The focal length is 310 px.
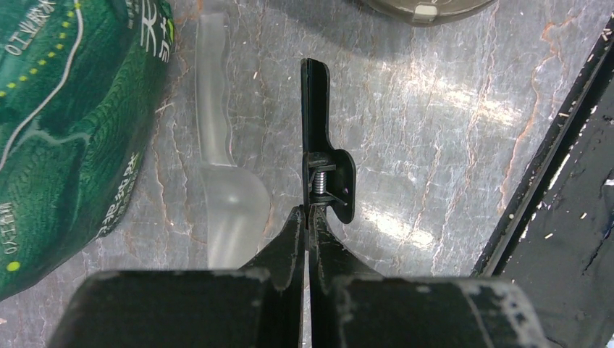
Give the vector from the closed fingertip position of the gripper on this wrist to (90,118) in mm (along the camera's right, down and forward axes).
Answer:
(-121, -50, 23)

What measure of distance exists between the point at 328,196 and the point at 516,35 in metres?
0.220

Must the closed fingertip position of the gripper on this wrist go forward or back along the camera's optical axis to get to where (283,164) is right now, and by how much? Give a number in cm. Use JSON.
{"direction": "forward", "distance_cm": 11.2}

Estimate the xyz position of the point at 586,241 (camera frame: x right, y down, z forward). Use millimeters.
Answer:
(233, 57, 262)

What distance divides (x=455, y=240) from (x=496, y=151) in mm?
81

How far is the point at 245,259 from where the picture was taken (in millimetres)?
275

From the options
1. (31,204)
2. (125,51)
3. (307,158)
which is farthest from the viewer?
(125,51)

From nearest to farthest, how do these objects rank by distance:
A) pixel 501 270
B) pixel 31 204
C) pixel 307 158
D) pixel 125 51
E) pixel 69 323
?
pixel 69 323
pixel 307 158
pixel 31 204
pixel 125 51
pixel 501 270

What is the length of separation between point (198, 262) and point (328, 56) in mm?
207

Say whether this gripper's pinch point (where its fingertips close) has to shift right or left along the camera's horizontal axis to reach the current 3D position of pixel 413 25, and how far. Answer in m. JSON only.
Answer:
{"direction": "right", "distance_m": 0.064}

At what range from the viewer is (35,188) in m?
0.157

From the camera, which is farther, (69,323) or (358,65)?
(358,65)

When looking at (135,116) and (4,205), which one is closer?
(4,205)

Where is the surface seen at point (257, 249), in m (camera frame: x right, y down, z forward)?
(-0.048, 0.066, 0.273)

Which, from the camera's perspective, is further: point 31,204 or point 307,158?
point 31,204

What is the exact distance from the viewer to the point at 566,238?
0.263 meters

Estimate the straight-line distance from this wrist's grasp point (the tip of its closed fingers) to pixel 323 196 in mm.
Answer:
17

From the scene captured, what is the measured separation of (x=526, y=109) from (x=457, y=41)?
0.256 feet

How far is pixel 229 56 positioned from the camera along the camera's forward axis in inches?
9.77

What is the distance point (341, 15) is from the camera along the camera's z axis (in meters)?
0.242

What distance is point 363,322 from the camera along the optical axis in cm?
3.1

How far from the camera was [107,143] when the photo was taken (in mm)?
188

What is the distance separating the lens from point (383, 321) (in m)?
0.031

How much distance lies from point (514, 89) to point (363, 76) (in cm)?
12.1

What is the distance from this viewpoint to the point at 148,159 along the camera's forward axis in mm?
263

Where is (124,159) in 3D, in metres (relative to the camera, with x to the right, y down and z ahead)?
(-0.130, -0.011, 0.216)

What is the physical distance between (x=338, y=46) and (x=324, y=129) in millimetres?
136
